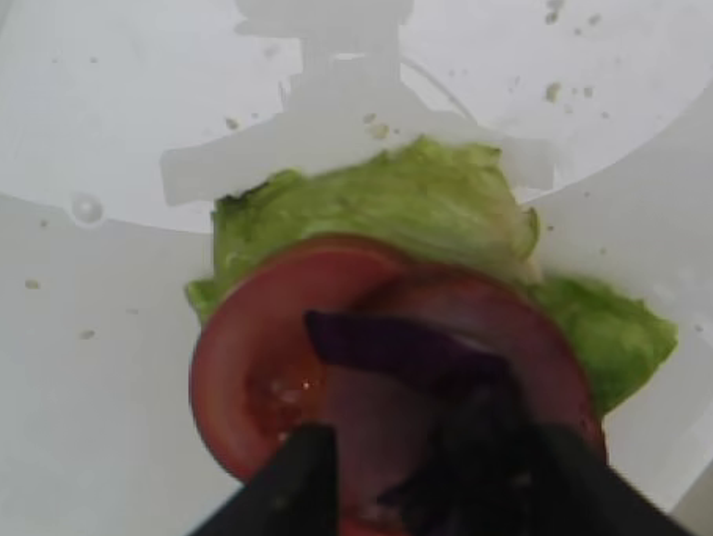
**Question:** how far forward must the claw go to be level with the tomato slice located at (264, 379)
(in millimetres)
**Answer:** ~40 millimetres

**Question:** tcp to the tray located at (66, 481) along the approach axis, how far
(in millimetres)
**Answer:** ~65 millimetres

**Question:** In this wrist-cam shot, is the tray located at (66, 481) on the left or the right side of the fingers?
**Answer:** Left

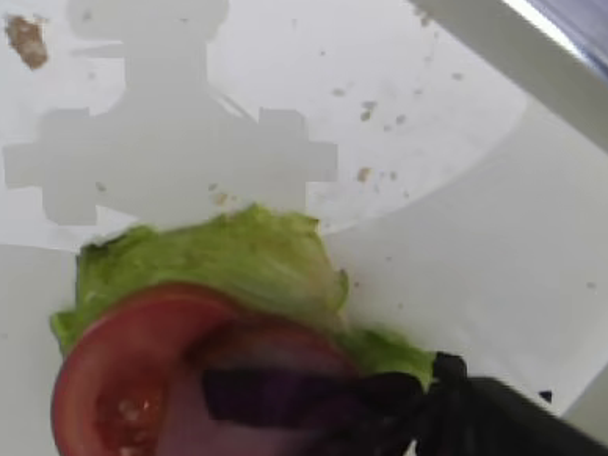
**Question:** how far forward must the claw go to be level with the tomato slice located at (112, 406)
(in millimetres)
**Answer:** ~63 millimetres

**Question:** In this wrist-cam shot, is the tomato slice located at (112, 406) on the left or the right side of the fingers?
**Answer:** Left

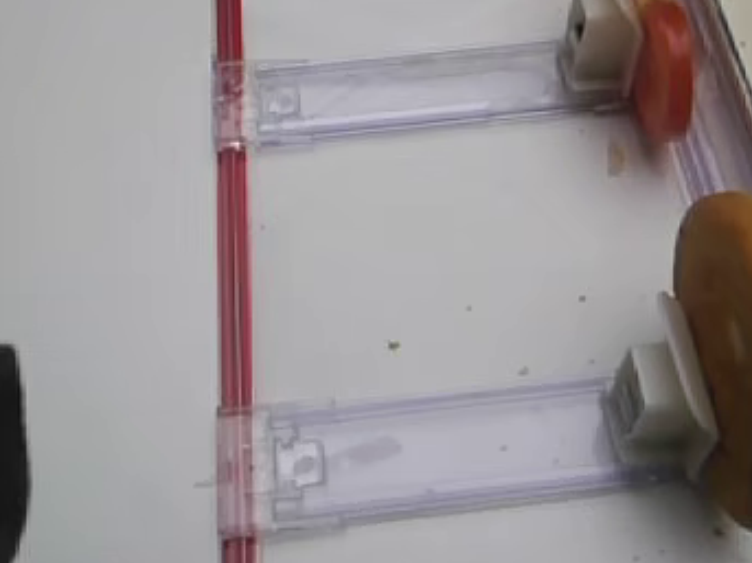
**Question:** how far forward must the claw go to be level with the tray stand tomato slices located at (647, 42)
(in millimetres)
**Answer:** ~241 millimetres

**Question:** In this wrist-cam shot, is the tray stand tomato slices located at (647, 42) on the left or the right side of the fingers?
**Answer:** Right

